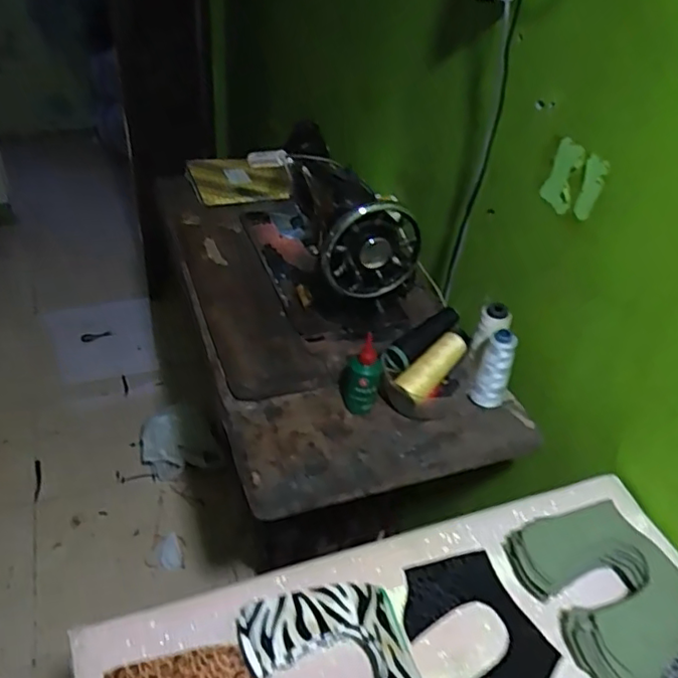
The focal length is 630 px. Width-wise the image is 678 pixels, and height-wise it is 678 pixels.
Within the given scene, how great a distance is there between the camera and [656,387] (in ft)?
2.258

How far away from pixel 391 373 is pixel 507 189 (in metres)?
0.302

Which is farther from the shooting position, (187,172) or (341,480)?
(187,172)

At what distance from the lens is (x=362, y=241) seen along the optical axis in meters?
0.794

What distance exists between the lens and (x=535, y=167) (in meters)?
0.800

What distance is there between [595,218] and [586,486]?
31.2 cm

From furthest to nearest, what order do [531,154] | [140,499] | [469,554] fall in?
[140,499] → [531,154] → [469,554]

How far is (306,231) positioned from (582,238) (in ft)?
1.751

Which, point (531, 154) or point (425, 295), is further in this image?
point (425, 295)

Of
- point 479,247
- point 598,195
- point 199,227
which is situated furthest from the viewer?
point 199,227

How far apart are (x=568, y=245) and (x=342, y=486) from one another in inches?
15.79

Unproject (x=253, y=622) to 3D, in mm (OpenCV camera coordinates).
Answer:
(-75, 251, 555)

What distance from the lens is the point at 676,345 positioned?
0.655 m

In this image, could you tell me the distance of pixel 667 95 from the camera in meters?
0.627

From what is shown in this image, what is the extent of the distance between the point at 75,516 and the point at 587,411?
118.2 cm

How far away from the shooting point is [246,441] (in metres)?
0.772

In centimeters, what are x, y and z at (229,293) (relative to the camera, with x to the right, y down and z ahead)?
(-16.5, -6.9, 94.8)

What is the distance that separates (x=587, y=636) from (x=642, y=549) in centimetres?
11.2

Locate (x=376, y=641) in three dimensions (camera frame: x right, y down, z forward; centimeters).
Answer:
(3.4, 26.9, 55.9)

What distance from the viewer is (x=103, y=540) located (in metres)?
1.430

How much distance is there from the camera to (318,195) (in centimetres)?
103.1

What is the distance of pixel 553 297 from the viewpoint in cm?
79.1
